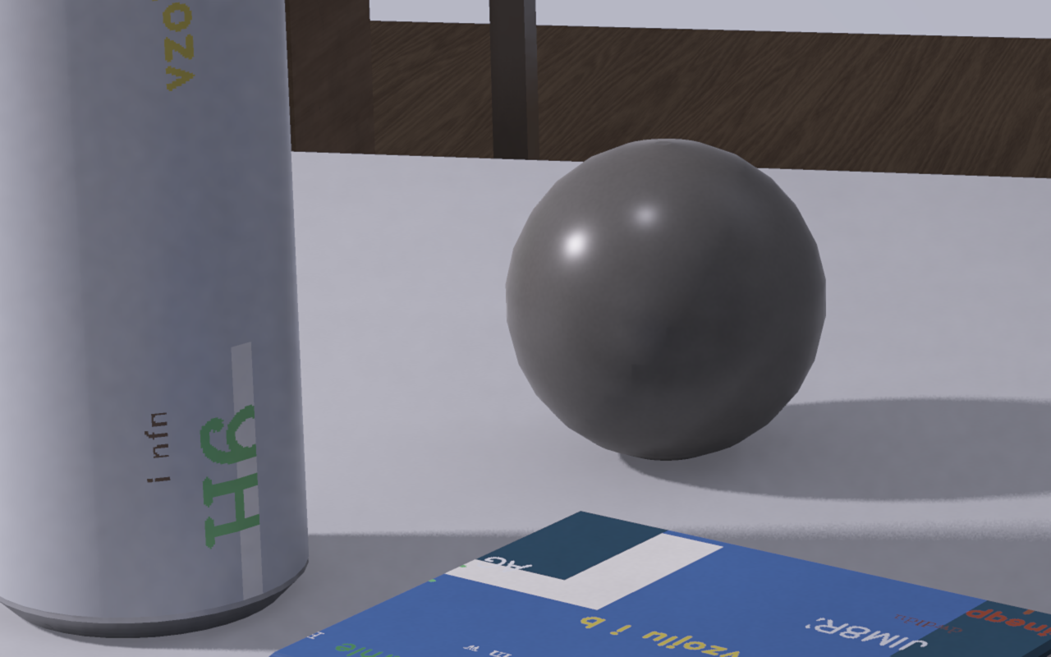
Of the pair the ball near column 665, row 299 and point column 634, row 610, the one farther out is the ball near column 665, row 299.
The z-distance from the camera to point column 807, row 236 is 25.9 in.
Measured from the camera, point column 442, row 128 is 179.9 in away.
